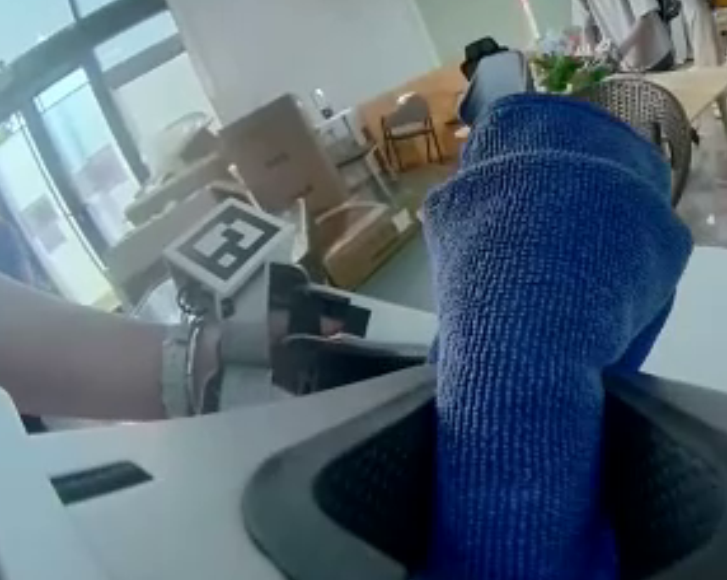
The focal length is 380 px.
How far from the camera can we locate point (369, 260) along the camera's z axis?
2.449m

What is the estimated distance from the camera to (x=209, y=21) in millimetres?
3275

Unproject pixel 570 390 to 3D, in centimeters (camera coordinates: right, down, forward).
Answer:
(4.3, 2.4, 7.8)

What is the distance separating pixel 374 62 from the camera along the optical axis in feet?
12.231

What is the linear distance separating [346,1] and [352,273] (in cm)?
297.0

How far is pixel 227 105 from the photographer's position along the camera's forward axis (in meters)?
3.611

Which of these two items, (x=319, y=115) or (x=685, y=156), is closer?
(x=685, y=156)

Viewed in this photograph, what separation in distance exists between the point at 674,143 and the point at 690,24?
2.531 meters

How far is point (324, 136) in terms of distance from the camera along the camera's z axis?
11.104ft

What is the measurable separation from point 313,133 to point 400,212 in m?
0.817

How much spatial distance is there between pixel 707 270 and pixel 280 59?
4.132 meters

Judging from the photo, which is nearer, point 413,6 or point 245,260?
point 245,260

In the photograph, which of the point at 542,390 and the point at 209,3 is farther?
the point at 209,3

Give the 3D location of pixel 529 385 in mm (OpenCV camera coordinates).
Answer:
(34, 22, 80)

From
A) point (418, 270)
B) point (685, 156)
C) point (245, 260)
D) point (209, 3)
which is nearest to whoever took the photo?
point (245, 260)

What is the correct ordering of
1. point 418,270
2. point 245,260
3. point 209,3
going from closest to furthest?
point 245,260 → point 418,270 → point 209,3

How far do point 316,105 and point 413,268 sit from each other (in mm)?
2110

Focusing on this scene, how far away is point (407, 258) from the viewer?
239.7 cm

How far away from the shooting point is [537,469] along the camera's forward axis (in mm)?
81

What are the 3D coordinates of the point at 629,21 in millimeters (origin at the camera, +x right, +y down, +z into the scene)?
(1267, -1350, 1294)

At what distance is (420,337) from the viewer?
0.231 meters

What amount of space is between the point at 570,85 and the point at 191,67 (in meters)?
3.763

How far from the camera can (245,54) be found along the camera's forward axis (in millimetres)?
3463
